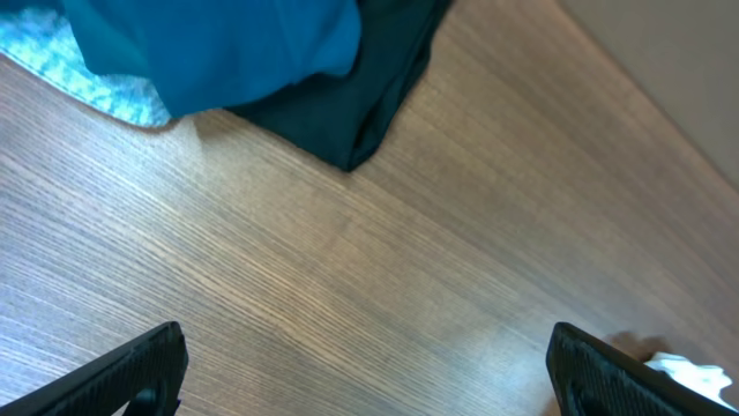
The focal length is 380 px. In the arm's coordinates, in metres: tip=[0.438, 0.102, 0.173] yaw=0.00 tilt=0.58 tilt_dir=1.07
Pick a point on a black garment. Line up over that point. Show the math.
Black garment: at (329, 113)
Going straight down, the gripper lands at: (292, 266)
Error right in the picture ≈ 0.018 m
Error up in the picture ≈ 0.101 m
Picture right, in the arm's axes = (cos(yaw), sin(yaw)) = (cos(0.00), sin(0.00)) = (1.000, 0.000)
Picture up, in the arm's axes = (-sin(yaw), cos(yaw)) = (0.000, 1.000)
Move = error right × picture right + error up × picture up = 0.018 × (1.000, 0.000) + 0.101 × (0.000, 1.000) = (0.018, 0.101) m
Goal = tip + move = (0.438, 0.102) + (0.018, 0.101) = (0.456, 0.203) m
Length of the move = √(0.018² + 0.101²) = 0.103 m
Lined up before moving (within 0.02 m)? 0.103 ≥ 0.02, so no
